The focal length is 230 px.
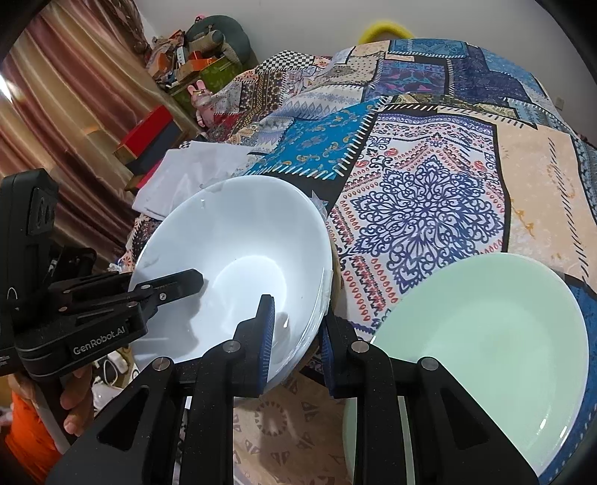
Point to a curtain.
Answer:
[56, 112]

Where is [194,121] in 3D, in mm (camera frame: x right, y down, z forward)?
(-650, -845, 1275)

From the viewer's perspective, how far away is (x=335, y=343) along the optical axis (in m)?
0.080

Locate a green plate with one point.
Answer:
[485, 336]

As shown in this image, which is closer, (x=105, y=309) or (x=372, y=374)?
(x=372, y=374)

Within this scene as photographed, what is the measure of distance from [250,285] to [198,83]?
929 millimetres

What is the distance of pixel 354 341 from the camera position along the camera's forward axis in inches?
3.08

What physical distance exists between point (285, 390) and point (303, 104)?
1.617ft

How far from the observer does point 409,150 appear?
203 mm

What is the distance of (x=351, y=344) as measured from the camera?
76 mm

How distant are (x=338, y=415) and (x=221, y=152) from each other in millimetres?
576

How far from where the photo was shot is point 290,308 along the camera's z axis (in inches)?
4.94

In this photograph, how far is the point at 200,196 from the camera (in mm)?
145

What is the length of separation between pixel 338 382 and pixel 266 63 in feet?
3.059

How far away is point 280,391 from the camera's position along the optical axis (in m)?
0.137

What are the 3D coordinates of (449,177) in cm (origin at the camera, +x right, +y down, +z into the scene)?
(13.9, -6.2, 16.2)

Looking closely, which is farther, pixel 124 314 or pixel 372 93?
pixel 372 93

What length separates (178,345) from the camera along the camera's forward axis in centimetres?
12.8

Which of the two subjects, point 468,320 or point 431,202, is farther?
point 431,202
